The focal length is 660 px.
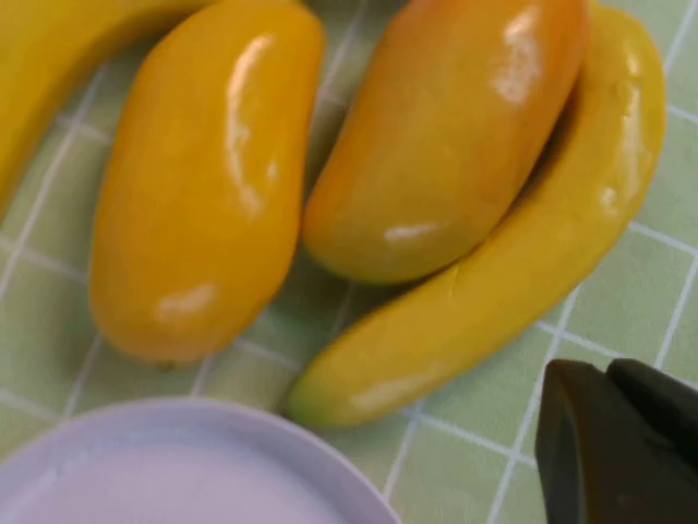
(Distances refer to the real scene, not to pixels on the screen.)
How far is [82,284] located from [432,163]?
14.4cm

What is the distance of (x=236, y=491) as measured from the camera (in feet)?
0.810

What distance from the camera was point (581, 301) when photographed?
25.6cm

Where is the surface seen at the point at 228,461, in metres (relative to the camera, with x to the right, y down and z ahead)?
(-0.043, 0.071, 0.246)

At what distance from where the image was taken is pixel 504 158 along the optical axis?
0.205m

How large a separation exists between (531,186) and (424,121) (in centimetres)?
5.1

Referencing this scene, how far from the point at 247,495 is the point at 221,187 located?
11.9 cm

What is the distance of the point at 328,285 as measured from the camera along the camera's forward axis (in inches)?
10.08

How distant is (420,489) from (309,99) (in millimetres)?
151

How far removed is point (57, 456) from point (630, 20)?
0.839 feet

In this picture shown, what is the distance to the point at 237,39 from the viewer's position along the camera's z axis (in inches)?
8.04

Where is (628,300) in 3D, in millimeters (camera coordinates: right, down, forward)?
(109, 12, 255)

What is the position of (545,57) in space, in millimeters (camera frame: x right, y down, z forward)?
(61, -65, 202)

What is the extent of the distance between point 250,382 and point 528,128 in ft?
0.452

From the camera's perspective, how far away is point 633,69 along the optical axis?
0.732 feet

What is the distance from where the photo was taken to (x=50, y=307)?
0.255m

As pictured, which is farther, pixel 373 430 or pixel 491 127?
pixel 373 430

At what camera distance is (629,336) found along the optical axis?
0.835 feet

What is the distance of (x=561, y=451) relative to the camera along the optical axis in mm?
101

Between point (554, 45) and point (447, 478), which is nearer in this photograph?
point (554, 45)
